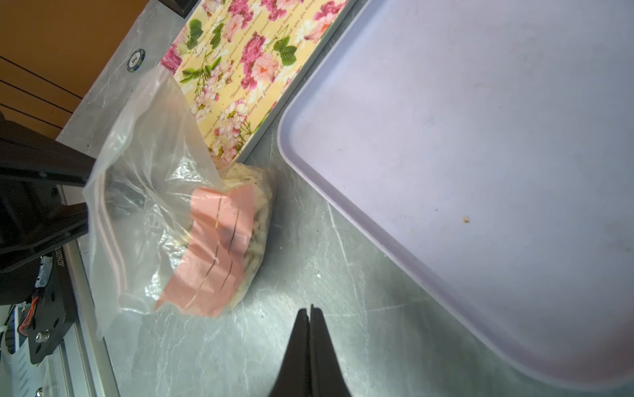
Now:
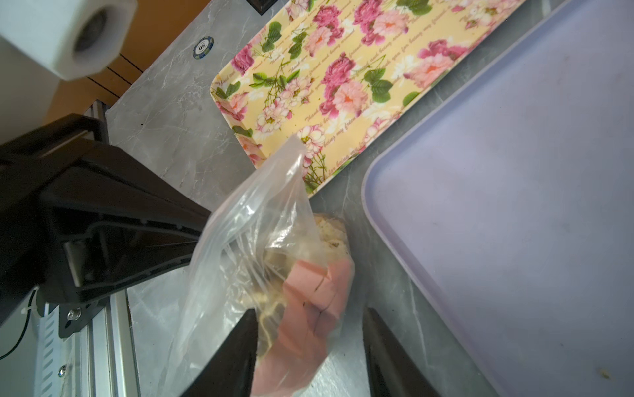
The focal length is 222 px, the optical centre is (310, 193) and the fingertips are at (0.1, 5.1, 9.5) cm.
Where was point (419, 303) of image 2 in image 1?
[336, 218]
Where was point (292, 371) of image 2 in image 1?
[208, 279]
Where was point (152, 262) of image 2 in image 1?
[70, 222]
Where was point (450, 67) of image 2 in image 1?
[333, 19]
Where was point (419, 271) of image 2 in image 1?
[331, 191]
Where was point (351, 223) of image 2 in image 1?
[278, 172]
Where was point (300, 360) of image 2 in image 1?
[215, 268]
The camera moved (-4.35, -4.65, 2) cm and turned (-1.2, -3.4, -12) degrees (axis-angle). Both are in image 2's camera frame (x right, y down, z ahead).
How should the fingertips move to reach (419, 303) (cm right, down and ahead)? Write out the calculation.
In image 1: (336, 218)
Lens distortion: small
With the camera's turn undone = (336, 218) rotated by (1.2, 3.4, 12) degrees = (344, 220)
Disparity in y = 220 - 303 = -83 px
Pixels from centre = 220 - 193 = 27 px
Depth = (focal length · move down - pixels from centre · move ahead) / disparity = (222 · (-4.65) - 27 · 2) / (-83) = (-1032.3 - 54) / (-83) = -1086.3 / (-83) = 13.1 cm
Right of the camera ≈ 6.4 cm
Down from the camera ≈ 6.0 cm
From the fingertips = (right, down, depth) - fingertips = (6.4, 6.0, 13.1) - (0.1, 5.1, 9.5) = (6.3, 0.9, 3.6) cm
If I closed now, would that point be between the fingertips? no
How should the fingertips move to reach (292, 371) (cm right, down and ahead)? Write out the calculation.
In image 1: (208, 279)
Lens distortion: small
With the camera's turn undone = (208, 279) rotated by (1.2, 3.4, 12) degrees = (210, 251)
Disparity in y = 251 - 371 = -120 px
Pixels from centre = 251 - 193 = 58 px
Depth = (focal length · move down - pixels from centre · move ahead) / disparity = (222 · (-4.65) - 58 · 2) / (-120) = (-1032.3 - 116) / (-120) = -1148.3 / (-120) = 9.6 cm
Right of the camera ≈ -0.8 cm
Down from the camera ≈ 7.1 cm
From the fingertips = (right, down, depth) - fingertips = (-0.8, 7.1, 9.6) - (0.1, 5.1, 9.5) = (-0.9, 2.0, 0.1) cm
If I closed now, would that point be between the fingertips? no
